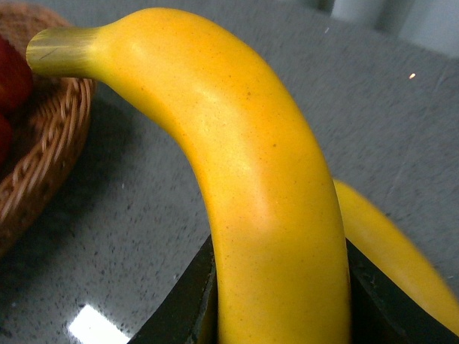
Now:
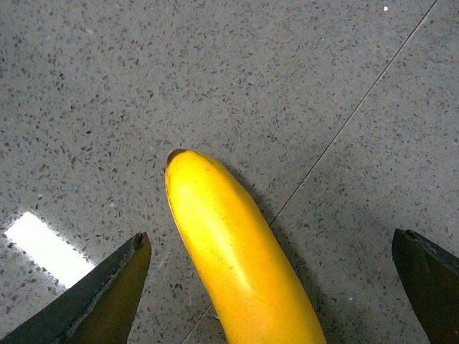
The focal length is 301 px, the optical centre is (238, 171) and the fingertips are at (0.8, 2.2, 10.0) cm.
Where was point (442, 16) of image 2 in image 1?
[453, 73]
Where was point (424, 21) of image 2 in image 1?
[441, 79]
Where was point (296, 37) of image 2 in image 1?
[358, 104]
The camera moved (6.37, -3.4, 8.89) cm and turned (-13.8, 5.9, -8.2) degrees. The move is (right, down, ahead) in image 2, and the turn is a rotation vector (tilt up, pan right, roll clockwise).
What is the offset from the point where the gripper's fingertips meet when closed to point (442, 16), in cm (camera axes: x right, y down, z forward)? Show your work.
Match in image 1: (453, 73)
Lens distortion: small, but the point shifts too little to triangulate reliably
Depth by eye: about 20.8 cm
Right of the camera: about 14.3 cm
Down from the camera: about -10.9 cm
From the fingertips = (right, down, depth) - fingertips = (14.3, -10.9, 20.8) - (0.8, 2.2, 10.0) = (13.5, -13.1, 10.8) cm
Is that point where the fingertips would close? no
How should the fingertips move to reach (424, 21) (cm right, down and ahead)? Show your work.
Match in image 1: (441, 79)
Lens distortion: small
With the camera's turn undone = (441, 79) rotated by (13.8, -5.9, 8.2) degrees = (431, 32)
Parallax in y = 32 - 21 = 11 px
Pixels from centre = 32 - 171 = -139 px
Depth = (focal length * move down - pixels from centre * move ahead) / parallax = (301 * (-3.4) - (-139) * 8.89) / 11 = (-1023.4 - (-1235.71)) / 11 = 212.31 / 11 = 19.3 cm
Right of the camera: about 12.1 cm
Down from the camera: about -9.7 cm
From the fingertips = (right, down, depth) - fingertips = (12.1, -9.7, 19.3) - (0.8, 2.2, 10.0) = (11.3, -11.9, 9.3) cm
Is that point where the fingertips would close? no
